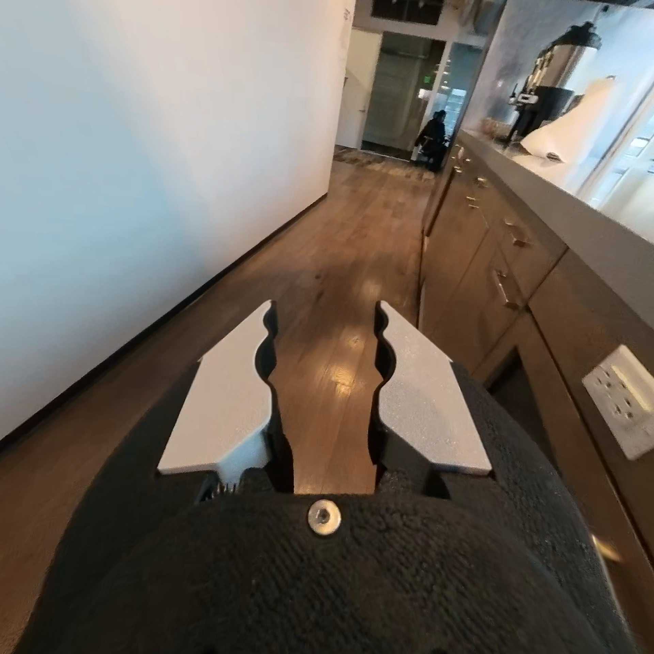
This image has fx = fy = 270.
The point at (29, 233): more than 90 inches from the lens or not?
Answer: no
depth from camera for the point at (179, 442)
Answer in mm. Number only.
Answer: 67
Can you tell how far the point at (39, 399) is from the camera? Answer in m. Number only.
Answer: 1.070
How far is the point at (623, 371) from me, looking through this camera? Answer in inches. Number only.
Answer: 12.8
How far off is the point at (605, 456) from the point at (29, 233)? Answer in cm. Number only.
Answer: 149.1
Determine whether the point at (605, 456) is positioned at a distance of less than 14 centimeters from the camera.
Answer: no
